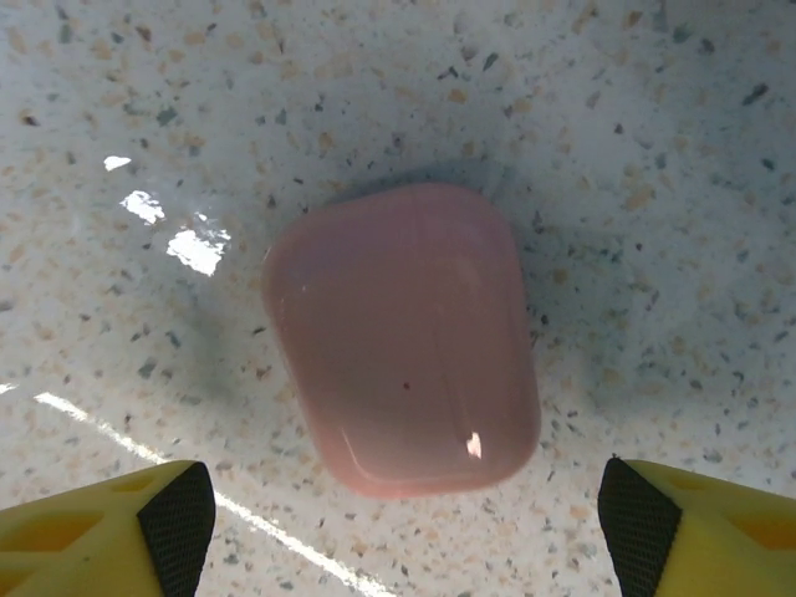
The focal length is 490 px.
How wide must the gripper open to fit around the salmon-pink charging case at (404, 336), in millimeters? Approximately 48mm
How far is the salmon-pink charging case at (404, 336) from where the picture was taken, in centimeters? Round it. Approximately 9cm
